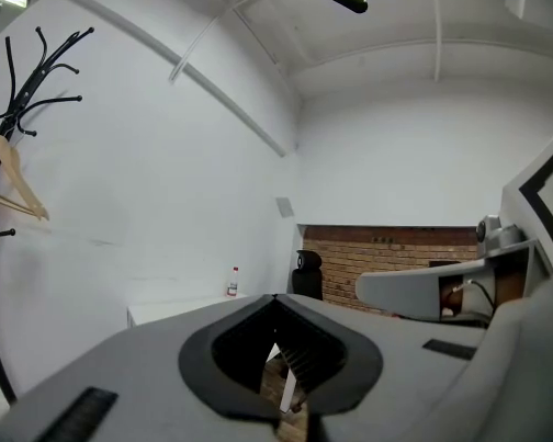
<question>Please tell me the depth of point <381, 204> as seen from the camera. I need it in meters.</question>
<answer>1.308 m</answer>
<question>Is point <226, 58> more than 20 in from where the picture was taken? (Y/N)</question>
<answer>Y</answer>
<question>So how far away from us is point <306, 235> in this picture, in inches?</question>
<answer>71.4 in</answer>
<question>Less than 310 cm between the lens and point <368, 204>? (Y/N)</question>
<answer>Y</answer>
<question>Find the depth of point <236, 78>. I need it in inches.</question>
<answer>41.5 in</answer>
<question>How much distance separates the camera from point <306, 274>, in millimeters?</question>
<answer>1302 mm</answer>
